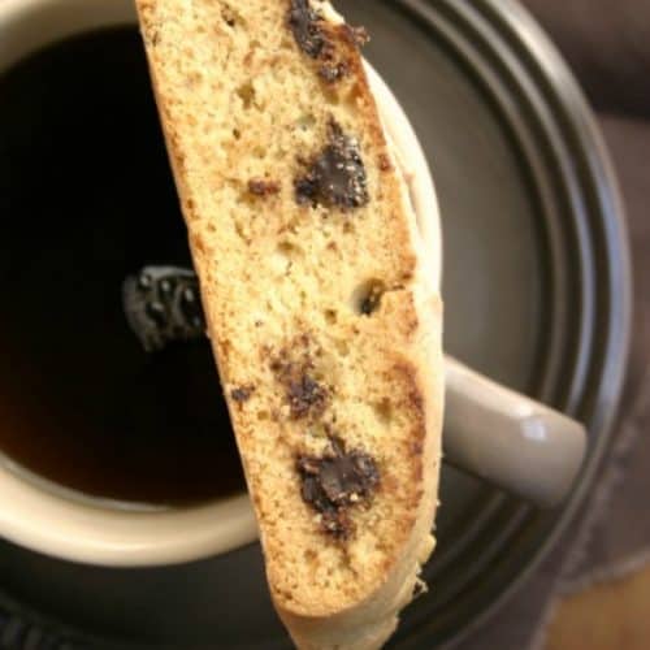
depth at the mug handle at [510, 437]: 0.289m.
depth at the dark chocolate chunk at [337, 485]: 0.267m.
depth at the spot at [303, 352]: 0.270m.
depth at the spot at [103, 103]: 0.340m.
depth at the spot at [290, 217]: 0.271m.
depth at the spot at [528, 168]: 0.346m.
